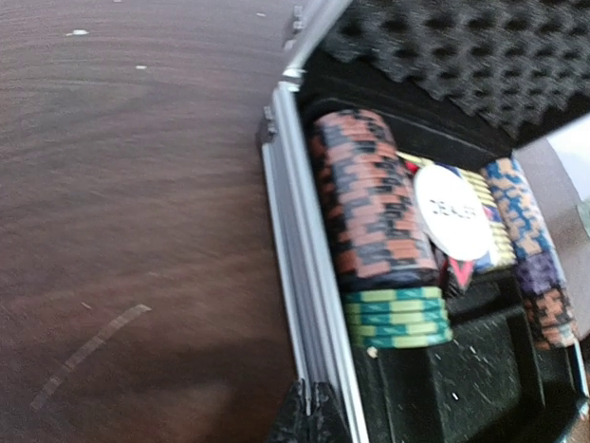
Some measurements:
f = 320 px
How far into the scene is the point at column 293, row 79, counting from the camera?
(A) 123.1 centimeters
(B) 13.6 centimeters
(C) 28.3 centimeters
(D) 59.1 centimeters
B
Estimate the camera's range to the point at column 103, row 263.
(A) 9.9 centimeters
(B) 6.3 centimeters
A
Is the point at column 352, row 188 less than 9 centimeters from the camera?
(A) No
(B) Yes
A
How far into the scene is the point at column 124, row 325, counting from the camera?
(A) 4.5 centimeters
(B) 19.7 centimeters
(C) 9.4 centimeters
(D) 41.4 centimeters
C
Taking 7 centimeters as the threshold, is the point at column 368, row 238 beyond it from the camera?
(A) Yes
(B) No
A
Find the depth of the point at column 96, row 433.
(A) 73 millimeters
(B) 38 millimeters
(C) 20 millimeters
A
